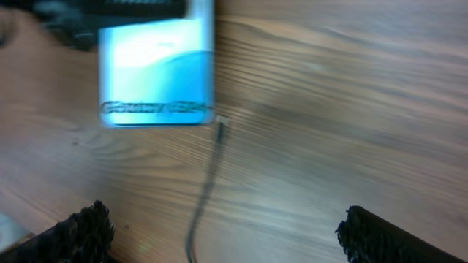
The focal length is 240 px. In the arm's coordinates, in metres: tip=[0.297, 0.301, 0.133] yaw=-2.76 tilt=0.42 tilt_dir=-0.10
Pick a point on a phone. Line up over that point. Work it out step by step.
Phone: pixel (156, 74)
Where the gripper would land: (288, 135)
Gap right in the picture ~ -0.087 m
Gap up in the picture ~ 0.055 m
Picture right, in the arm's axes = (cos(yaw), sin(yaw)) = (cos(-2.76), sin(-2.76)) = (-0.928, -0.372)
Picture up, in the arm's axes = (-sin(yaw), cos(yaw)) = (0.372, -0.928)
Move = gap right * picture right + gap up * picture up = -0.087 * (-0.928, -0.372) + 0.055 * (0.372, -0.928) = (0.101, -0.019) m
Goal = tip + move = (0.297, 0.301) + (0.101, -0.019) = (0.398, 0.282) m
Distance to move = sqrt(0.101**2 + (-0.019)**2) = 0.103 m
Lined up before moving (within 0.02 m)? 0.103 >= 0.02, so no
